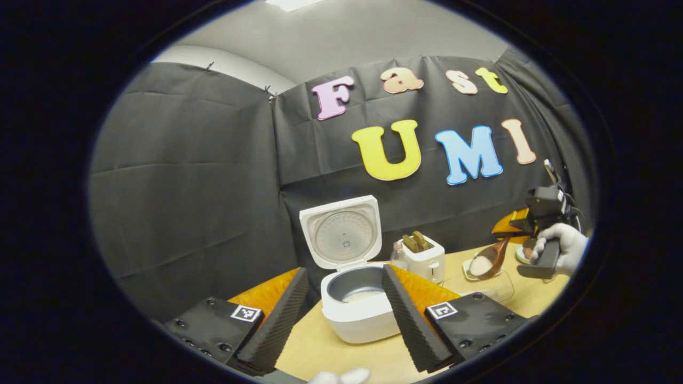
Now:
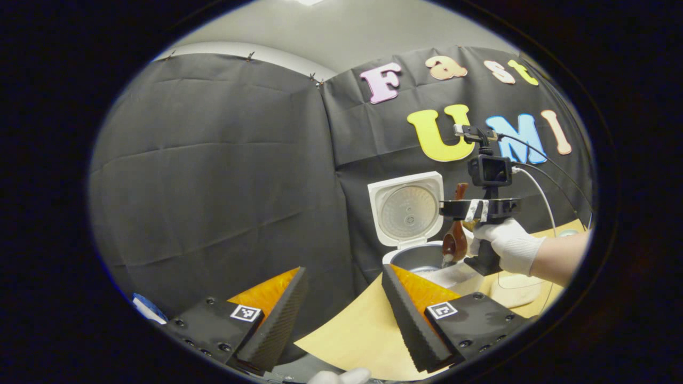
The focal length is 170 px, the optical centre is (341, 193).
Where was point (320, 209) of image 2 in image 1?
[264, 230]
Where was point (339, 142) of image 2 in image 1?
[284, 161]
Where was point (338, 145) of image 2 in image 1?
[283, 165]
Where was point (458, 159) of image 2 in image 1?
[403, 177]
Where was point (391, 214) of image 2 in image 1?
[326, 239]
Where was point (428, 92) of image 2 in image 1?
[377, 107]
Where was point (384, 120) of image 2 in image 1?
[329, 138]
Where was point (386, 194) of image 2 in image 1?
[318, 221]
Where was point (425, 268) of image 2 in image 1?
[366, 289]
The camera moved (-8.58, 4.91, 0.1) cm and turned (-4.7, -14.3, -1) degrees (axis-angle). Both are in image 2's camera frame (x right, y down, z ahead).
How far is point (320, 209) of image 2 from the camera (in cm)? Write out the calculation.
In image 1: (264, 230)
Lens distortion: too large to triangulate
Depth by eye ≈ 95.7 cm
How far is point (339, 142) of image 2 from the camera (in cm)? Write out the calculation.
In image 1: (284, 161)
Lens distortion: too large to triangulate
Depth by eye ≈ 108.0 cm
